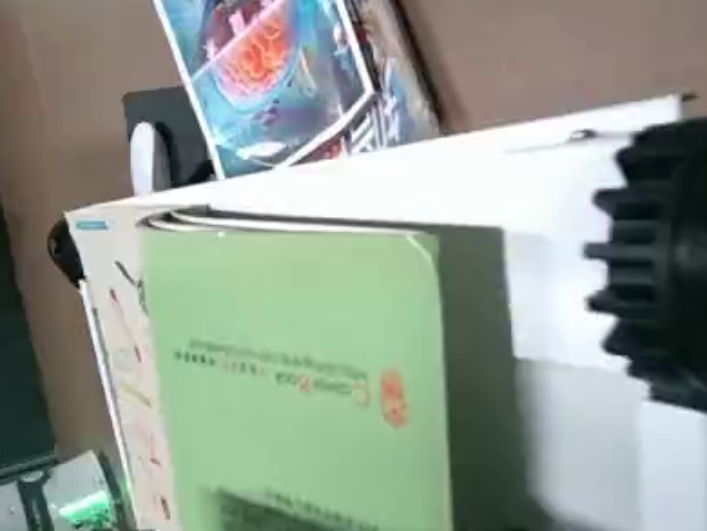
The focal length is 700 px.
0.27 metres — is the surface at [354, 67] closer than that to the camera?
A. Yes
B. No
B. No
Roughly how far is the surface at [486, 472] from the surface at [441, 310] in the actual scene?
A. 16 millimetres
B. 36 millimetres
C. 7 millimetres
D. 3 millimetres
B. 36 millimetres
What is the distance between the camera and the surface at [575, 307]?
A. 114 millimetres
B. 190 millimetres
A. 114 millimetres
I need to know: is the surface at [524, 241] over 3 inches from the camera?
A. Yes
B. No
A. Yes
